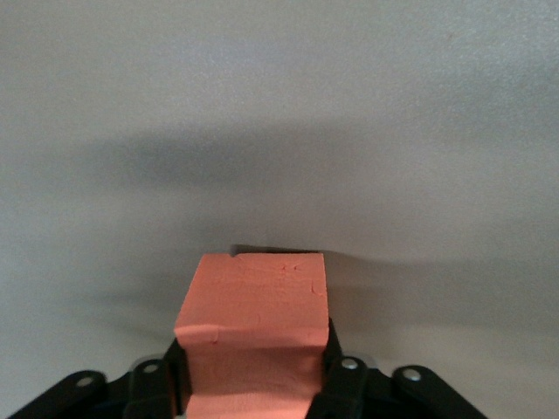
When the spot at (513, 276) and the orange block at (253, 328) are compared by distance to the camera, the closer is the orange block at (253, 328).
From where the picture was taken, the spot at (132, 256) is about 19.6 centimetres away.
The spot at (84, 218) sits deeper in the scene than the spot at (186, 44), by 4.7 centimetres.
In camera coordinates, the spot at (226, 32) has a depth of 14.3 centimetres.
The camera sees the spot at (217, 156) at a depth of 16.4 centimetres.
Measured from the camera, the spot at (279, 202) is 16.5 centimetres away.
The segment joining the orange block at (253, 328) and the spot at (132, 256) has a length of 10.9 centimetres.
